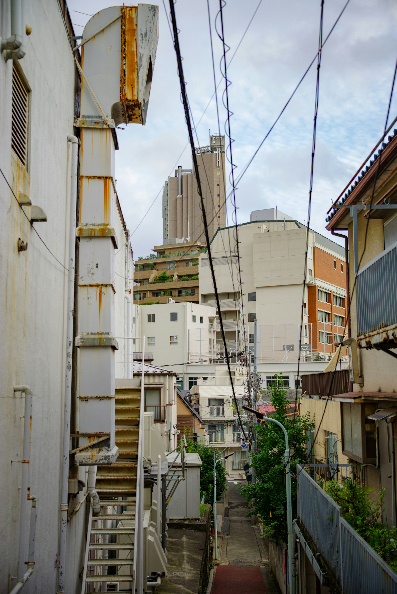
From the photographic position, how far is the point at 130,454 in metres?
9.44

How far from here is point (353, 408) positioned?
13297 mm

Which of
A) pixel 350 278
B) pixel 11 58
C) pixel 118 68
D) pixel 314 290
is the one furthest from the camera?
pixel 314 290

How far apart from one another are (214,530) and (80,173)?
2350 cm

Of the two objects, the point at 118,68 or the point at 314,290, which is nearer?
the point at 118,68

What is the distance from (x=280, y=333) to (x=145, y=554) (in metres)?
48.3

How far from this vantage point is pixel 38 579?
5.87 metres

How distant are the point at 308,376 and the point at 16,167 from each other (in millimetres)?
17875

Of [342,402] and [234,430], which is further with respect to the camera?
[234,430]

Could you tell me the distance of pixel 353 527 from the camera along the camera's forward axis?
831 cm

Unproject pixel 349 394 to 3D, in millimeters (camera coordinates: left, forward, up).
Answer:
(-3839, 12828, -2485)

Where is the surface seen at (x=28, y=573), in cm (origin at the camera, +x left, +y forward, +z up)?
(165, 487, -268)

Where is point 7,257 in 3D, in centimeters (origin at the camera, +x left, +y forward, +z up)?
(185, 488, 38)

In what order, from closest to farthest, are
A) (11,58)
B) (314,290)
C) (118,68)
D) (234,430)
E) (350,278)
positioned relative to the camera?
(11,58)
(118,68)
(350,278)
(234,430)
(314,290)

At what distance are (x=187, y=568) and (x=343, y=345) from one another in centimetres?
743

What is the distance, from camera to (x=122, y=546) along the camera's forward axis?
8.23 m

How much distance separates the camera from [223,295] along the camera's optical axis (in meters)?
68.1

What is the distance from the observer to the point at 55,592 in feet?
21.4

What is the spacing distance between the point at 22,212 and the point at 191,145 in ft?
8.10

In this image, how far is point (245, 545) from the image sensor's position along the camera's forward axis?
29438 mm

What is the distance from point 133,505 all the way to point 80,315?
15.2 feet

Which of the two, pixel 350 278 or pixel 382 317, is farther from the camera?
pixel 350 278

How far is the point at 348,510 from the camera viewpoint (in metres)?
9.27
